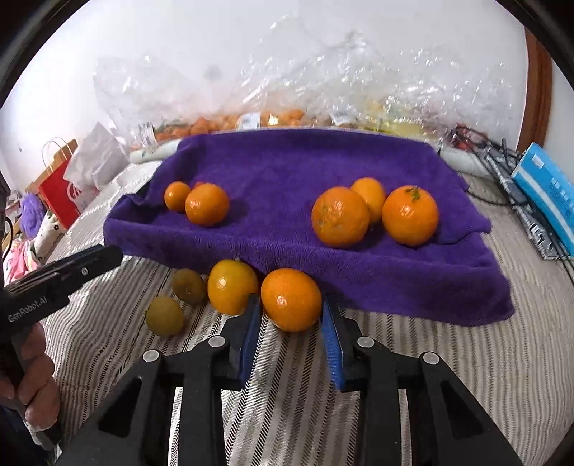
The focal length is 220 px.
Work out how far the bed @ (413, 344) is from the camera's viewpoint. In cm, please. Somewhere near 11.1 centimeters.
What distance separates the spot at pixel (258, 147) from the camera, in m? Depth: 0.279 meters.
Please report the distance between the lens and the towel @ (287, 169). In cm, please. Depth: 25.1 centimeters.
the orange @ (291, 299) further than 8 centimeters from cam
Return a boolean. True
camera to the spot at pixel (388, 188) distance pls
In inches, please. That's 8.1 inches.
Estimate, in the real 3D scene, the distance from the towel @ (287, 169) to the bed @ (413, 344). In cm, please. I get 22.1 centimeters.
